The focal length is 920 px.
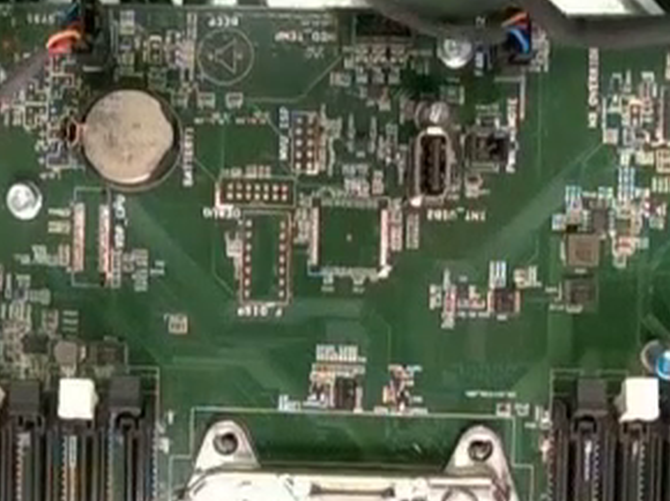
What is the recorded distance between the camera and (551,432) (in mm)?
205

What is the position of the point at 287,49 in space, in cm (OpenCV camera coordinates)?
(-1.1, -4.5, 20.5)

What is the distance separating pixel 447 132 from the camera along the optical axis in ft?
0.646

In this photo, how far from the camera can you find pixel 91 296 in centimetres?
20.4

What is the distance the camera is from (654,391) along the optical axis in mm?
187

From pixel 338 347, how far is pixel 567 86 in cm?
7.7

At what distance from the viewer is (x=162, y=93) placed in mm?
204

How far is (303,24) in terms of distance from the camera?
205 mm

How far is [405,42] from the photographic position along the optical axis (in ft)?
0.674

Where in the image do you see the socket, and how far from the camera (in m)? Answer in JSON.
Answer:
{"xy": [262, 497], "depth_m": 0.199}

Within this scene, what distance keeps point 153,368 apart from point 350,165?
0.208ft

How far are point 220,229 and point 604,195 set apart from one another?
0.282 feet

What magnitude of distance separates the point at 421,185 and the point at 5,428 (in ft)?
0.340

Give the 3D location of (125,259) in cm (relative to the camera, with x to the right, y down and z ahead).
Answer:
(-4.7, 0.2, 20.4)

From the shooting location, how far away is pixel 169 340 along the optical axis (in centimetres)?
20.4
